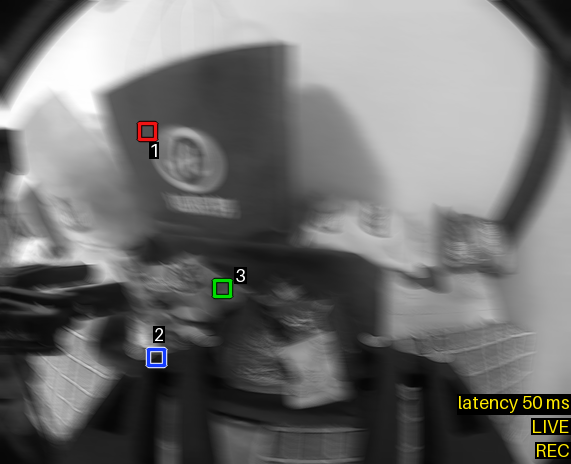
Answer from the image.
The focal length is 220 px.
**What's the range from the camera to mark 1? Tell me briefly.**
18.6 cm or so.

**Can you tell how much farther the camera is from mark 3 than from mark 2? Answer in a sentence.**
Mark 3 is farther by 18.5 cm.

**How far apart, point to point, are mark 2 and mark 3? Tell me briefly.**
approx 18.8 cm

